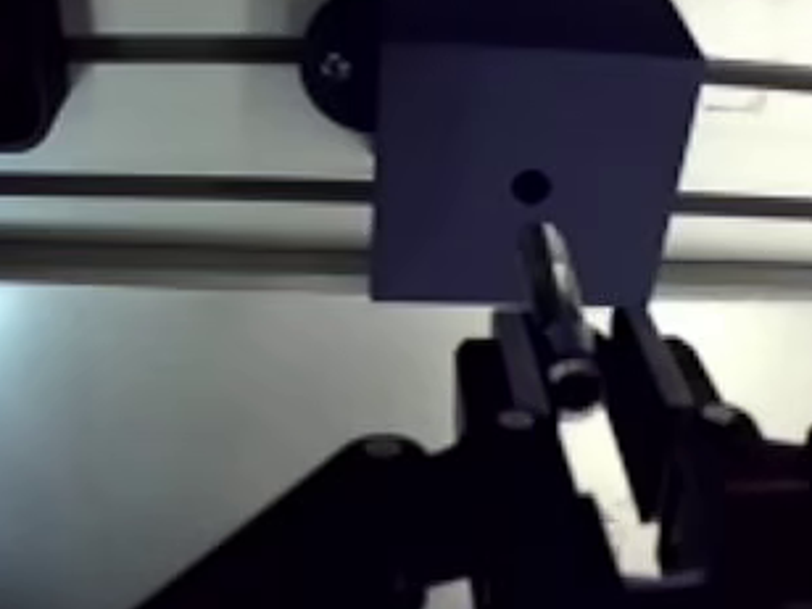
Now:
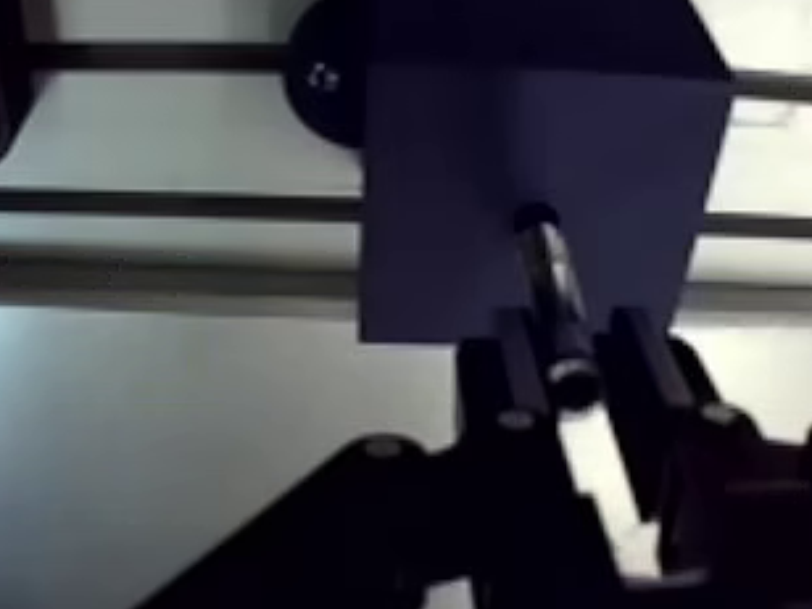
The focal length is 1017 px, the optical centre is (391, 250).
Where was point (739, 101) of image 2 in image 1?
[711, 88]
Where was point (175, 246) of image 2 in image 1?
[197, 227]
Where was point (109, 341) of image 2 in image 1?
[134, 317]
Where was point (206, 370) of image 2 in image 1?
[225, 345]
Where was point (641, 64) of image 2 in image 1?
[622, 44]
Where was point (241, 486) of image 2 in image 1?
[255, 460]
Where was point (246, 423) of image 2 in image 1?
[261, 396]
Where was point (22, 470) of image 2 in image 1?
[46, 447]
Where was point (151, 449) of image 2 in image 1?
[171, 424]
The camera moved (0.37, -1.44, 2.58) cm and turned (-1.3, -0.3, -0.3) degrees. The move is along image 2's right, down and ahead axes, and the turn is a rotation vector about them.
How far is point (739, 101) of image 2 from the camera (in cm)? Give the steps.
Match in image 1: (711, 88)
Lens distortion: too large to triangulate
Depth by eye: about 27.6 cm
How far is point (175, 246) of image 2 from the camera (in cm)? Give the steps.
Match in image 1: (197, 227)
Lens distortion: small
Without the rotation = (197, 227) rotated by (1.3, 0.3, 0.3) degrees = (203, 203)
Parallax in y = 203 - 246 = -43 px
Pixels from centre = 203 - 250 = -47 px
Depth = (focal length * move down - pixels from centre * move ahead) / parallax = (1017 * (-1.44) - (-47) * 2.58) / (-43) = (-1464.48 - (-121.26)) / (-43) = -1343.22 / (-43) = 31.2 cm
